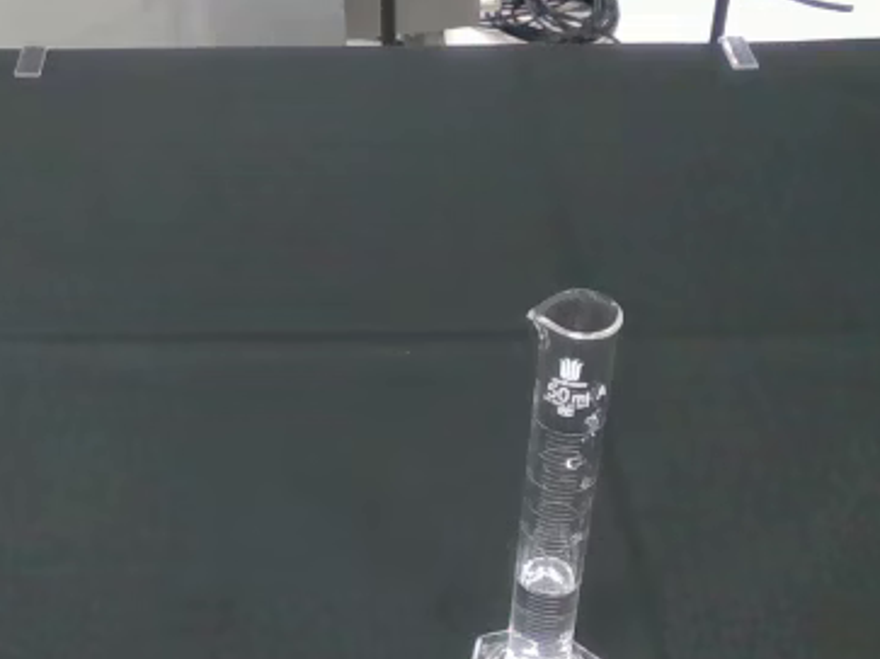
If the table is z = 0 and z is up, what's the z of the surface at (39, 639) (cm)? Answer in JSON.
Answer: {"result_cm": 0.0}
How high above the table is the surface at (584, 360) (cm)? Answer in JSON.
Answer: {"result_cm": 18.6}
